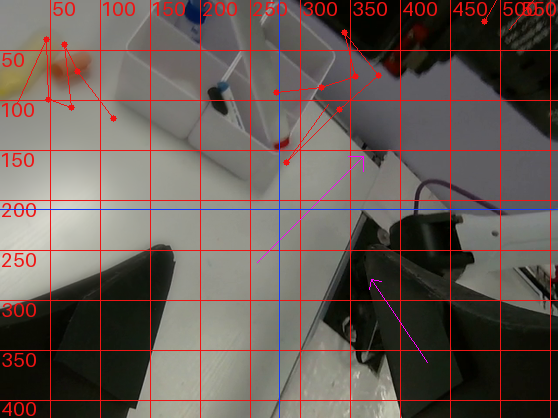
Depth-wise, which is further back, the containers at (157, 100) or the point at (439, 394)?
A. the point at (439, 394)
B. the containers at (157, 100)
B
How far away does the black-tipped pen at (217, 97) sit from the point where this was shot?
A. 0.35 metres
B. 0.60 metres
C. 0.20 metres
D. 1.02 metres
A
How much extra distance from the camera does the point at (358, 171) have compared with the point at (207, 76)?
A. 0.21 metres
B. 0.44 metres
A
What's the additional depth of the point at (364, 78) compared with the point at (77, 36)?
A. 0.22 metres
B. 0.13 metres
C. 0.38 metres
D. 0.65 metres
A
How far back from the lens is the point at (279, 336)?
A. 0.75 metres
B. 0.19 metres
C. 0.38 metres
C
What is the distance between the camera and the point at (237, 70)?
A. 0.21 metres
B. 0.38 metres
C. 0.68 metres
B
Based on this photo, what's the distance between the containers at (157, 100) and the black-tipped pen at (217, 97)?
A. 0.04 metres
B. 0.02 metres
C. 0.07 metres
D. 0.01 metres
C
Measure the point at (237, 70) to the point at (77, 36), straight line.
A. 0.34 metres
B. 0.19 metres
B
